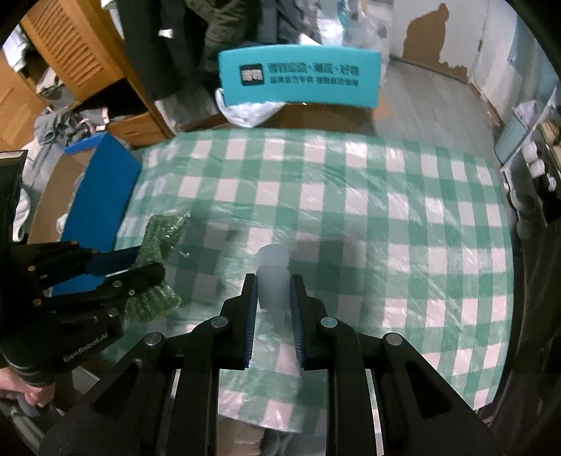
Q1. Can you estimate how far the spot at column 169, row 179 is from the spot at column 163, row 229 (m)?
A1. Roughly 0.187 m

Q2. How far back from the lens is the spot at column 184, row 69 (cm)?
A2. Roughly 42.1 cm

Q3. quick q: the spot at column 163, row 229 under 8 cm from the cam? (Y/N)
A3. N

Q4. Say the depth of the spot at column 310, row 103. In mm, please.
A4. Roughly 414 mm

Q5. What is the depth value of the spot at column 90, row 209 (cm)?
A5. Roughly 24.7 cm

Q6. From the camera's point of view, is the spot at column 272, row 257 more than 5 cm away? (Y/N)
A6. Y

